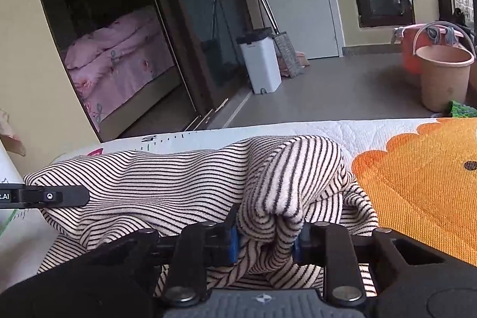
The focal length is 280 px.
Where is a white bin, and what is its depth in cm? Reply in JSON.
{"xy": [257, 45], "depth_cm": 160.9}
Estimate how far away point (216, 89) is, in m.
1.626
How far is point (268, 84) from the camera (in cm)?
176.0
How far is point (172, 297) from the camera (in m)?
0.053
